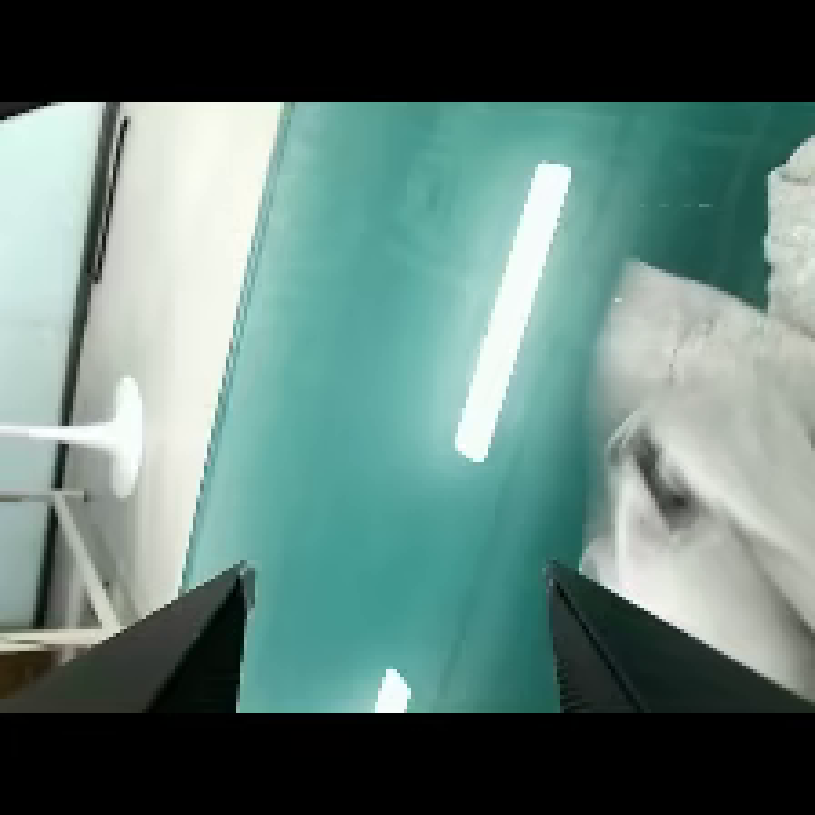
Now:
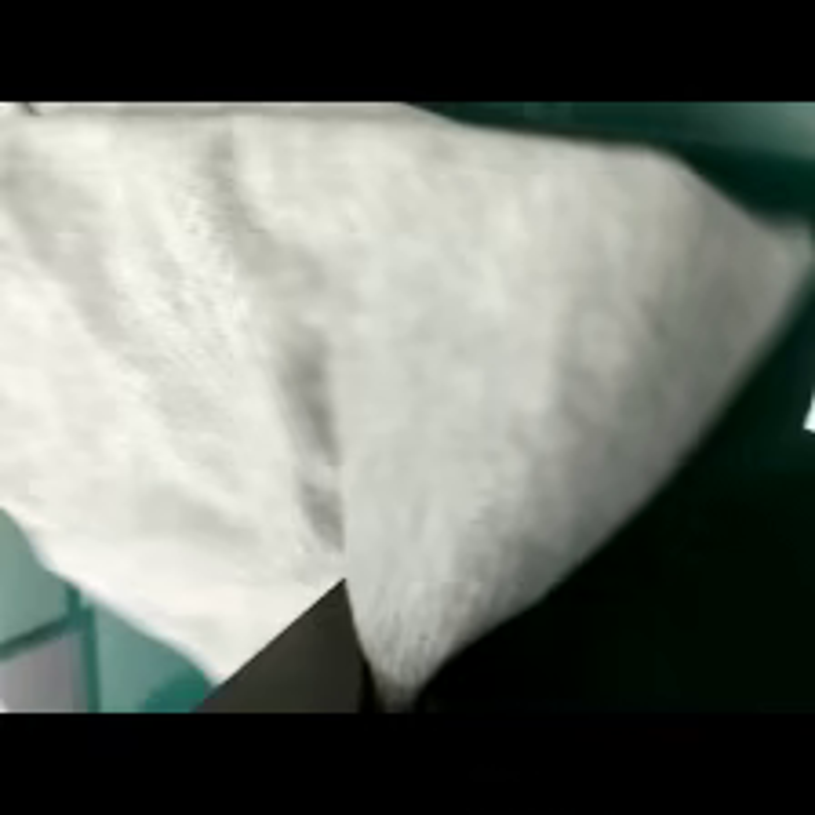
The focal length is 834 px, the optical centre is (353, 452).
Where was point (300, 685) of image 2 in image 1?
on the gripper
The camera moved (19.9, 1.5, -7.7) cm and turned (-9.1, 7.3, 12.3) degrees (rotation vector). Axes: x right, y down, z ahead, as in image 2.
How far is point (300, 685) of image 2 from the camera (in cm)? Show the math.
Same point in image 1: it moves with the camera, so can't triangulate
Estimated depth ≈ 11.2 cm
